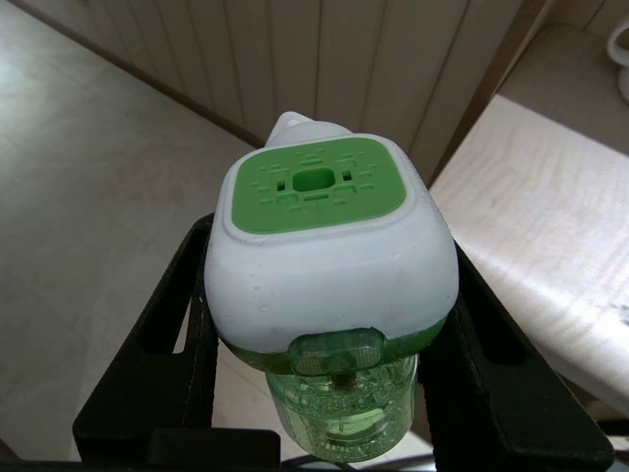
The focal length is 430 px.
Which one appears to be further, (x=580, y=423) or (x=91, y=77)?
(x=91, y=77)

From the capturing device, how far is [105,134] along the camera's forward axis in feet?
4.641

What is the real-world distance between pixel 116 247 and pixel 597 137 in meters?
1.178

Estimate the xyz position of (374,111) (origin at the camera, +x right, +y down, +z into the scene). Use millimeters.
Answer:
(123, -257, 902)

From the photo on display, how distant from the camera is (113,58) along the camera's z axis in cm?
150.6

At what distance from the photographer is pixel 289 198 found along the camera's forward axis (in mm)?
90

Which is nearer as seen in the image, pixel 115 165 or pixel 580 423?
pixel 580 423

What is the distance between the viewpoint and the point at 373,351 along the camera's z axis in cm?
8.1

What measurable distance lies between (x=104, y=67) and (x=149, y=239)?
0.766 meters

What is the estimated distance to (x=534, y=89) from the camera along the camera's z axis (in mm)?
493

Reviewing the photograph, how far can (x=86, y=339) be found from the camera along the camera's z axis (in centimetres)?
111.9

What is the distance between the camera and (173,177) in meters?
1.331

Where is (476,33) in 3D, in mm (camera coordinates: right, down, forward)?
(234, -294, 643)

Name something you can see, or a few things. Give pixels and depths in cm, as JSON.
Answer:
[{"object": "table", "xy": [569, 216], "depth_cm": 42.5}]

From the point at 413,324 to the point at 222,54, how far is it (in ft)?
3.707

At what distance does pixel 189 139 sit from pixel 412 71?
85.8 cm

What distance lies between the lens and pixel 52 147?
139.6 cm

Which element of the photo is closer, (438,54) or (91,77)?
(438,54)
